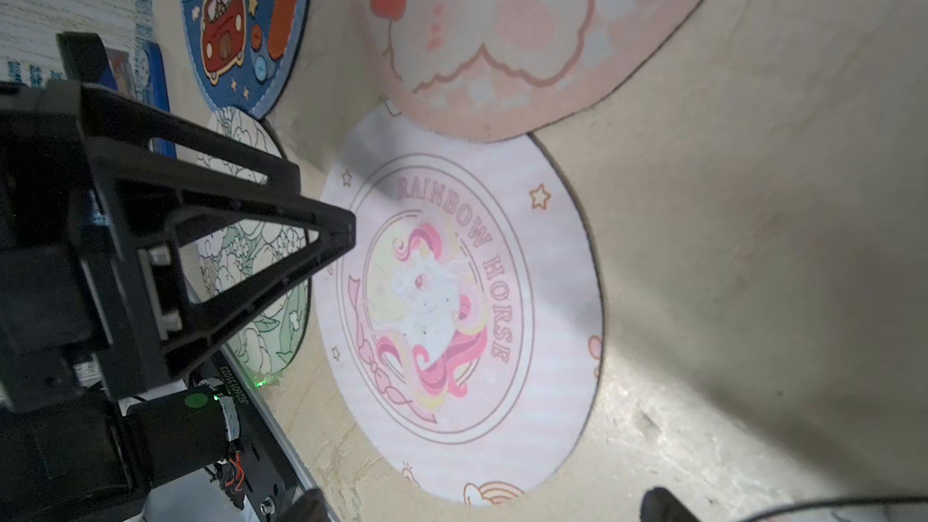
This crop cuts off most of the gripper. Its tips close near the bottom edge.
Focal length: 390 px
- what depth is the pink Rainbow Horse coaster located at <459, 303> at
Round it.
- roughly 18cm
